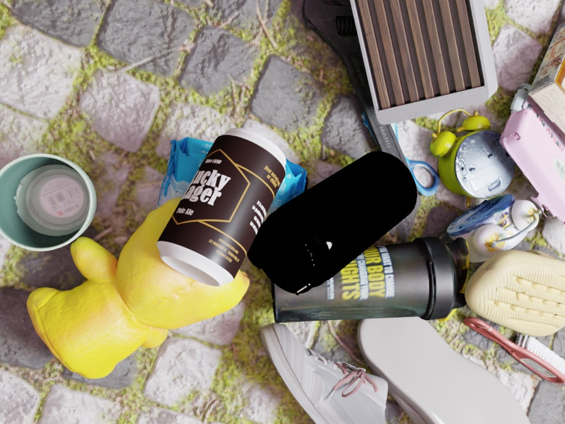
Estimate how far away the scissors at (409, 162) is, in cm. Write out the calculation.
Edge pixels: (363, 113), (432, 196)
Real size across the line of sight ~ 13.1 cm
Size in the image = sqrt((432 - 363)**2 + (196 - 113)**2) = 108 px
Focal length ~ 560 px
Distance = focal length * real size / size in the image = 560 * 13.1 / 108 = 67.9 cm
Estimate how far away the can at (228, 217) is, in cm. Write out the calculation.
Edge pixels: (259, 135), (186, 276)
Real size across the line of sight ~ 13.9 cm
Size in the image = sqrt((259 - 186)**2 + (276 - 135)**2) = 159 px
Distance = focal length * real size / size in the image = 560 * 13.9 / 159 = 49.0 cm
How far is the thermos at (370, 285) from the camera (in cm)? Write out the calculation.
Edge pixels: (271, 285), (465, 281)
Real size across the line of sight ~ 21.8 cm
Size in the image = sqrt((465 - 271)**2 + (285 - 281)**2) = 194 px
Distance = focal length * real size / size in the image = 560 * 21.8 / 194 = 62.9 cm
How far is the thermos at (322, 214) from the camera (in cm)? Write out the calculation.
Edge pixels: (265, 274), (402, 162)
Real size across the line of sight ~ 18.2 cm
Size in the image = sqrt((402 - 265)**2 + (274 - 162)**2) = 177 px
Distance = focal length * real size / size in the image = 560 * 18.2 / 177 = 57.6 cm
